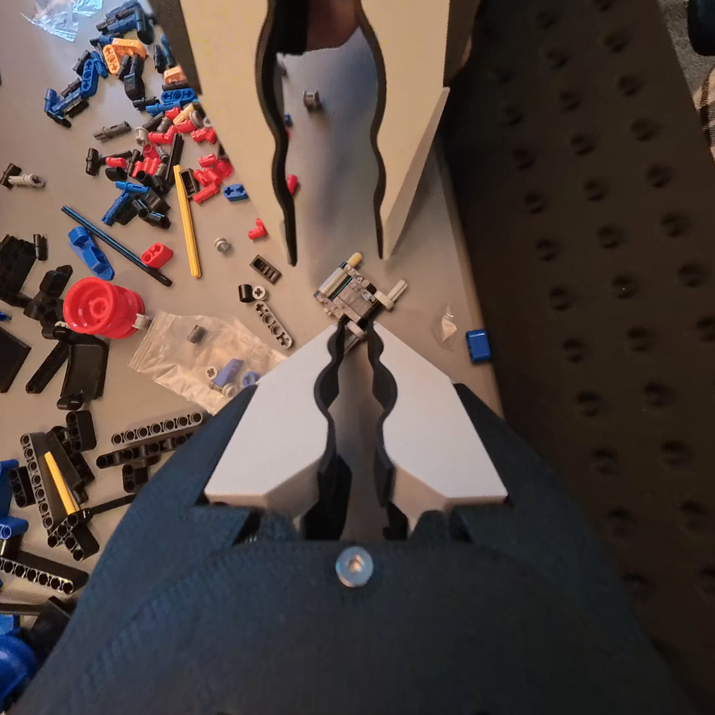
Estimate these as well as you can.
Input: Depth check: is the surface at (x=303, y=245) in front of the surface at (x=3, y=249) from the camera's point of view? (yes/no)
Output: Yes
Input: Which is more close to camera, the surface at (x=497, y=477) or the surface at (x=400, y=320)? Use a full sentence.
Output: For the surface at (x=497, y=477) versus the surface at (x=400, y=320), closer to the camera is the surface at (x=497, y=477).
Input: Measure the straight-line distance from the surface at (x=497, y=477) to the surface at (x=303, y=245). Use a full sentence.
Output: The actual distance between the surface at (x=497, y=477) and the surface at (x=303, y=245) is close to 14.6 cm.
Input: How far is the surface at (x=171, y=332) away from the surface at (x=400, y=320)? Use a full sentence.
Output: The surface at (x=171, y=332) and the surface at (x=400, y=320) sit about 12.7 cm from each other.
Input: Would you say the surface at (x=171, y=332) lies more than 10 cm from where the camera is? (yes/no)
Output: Yes
